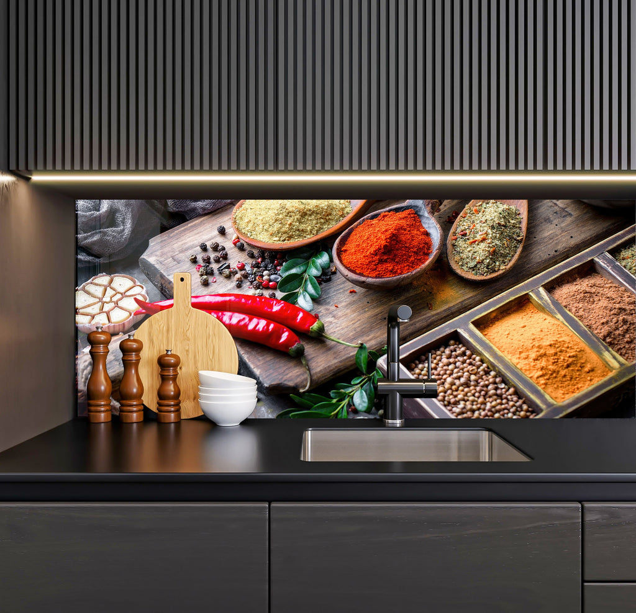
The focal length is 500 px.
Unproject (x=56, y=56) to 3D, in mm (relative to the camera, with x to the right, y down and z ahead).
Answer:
(-684, -657, 1313)

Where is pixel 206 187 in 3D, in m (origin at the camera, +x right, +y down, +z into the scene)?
(-0.34, -0.36, 1.52)

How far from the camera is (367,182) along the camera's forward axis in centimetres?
146

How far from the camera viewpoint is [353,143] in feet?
4.32

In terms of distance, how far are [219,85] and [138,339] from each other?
84cm

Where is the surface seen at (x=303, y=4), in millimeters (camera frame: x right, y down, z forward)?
(-38, -797, 1321)

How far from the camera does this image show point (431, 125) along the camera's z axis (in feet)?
4.32

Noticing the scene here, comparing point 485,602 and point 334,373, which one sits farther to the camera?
point 334,373

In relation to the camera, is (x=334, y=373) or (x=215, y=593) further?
(x=334, y=373)

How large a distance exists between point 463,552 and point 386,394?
0.62m

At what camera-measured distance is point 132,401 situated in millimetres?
1602

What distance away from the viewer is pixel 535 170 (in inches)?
52.6

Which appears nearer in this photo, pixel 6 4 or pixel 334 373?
pixel 6 4

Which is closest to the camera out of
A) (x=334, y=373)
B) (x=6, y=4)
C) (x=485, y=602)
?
(x=485, y=602)

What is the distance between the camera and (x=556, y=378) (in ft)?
5.57

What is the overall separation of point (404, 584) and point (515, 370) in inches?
35.1

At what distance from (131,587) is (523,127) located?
4.69 ft

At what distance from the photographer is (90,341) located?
1600mm

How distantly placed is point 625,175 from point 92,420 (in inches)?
68.6

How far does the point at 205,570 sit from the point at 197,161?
97cm

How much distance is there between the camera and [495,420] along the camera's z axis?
1.67 m

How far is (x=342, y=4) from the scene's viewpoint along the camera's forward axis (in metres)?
1.32

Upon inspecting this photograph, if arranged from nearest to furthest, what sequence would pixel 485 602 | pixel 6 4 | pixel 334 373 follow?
pixel 485 602 < pixel 6 4 < pixel 334 373
